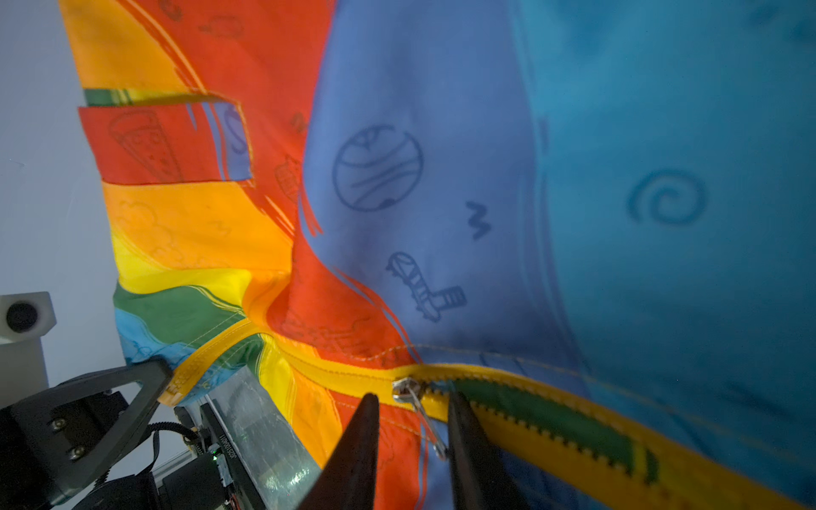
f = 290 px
[INFO] forward end effector travel left to the slider near (x=409, y=387) (metres): 0.006
[INFO] the slider near (x=409, y=387) offset above or below gripper aim (wrist camera) (metres; positive means down): -0.002
